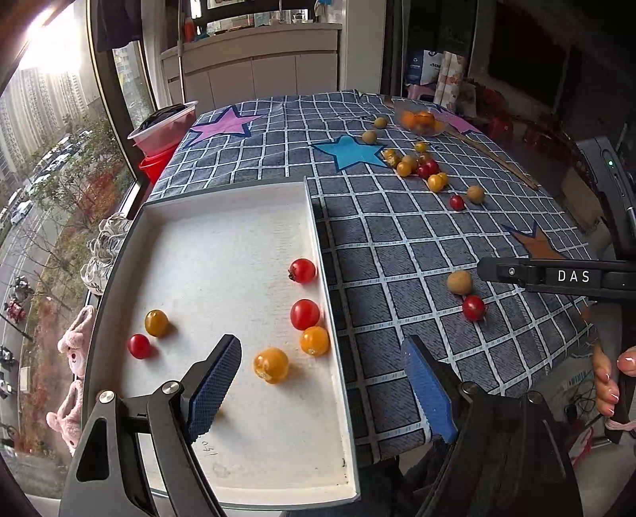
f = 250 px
Prompt: Need depth of the yellow tomato located at (271, 365) from the camera.
A. 4 centimetres
B. 6 centimetres
C. 9 centimetres
D. 15 centimetres
Response: D

Prompt: Need depth of the white tray located at (239, 457) from the camera.
A. 13 centimetres
B. 8 centimetres
Response: A

Prompt: Does the gap between the lens and the spot at (244, 134) exceed 90 centimetres?
A. Yes
B. No
Response: B

Prompt: Let me know how far beyond the spot at (191, 399) the spot at (311, 477) sits along the viewing direction.
A. 6 centimetres
B. 17 centimetres
C. 30 centimetres
D. 10 centimetres
Response: A

Prompt: Which of the spot at (370, 241) and the spot at (419, 201) is the camera farther from?
A. the spot at (419, 201)
B. the spot at (370, 241)
Response: A

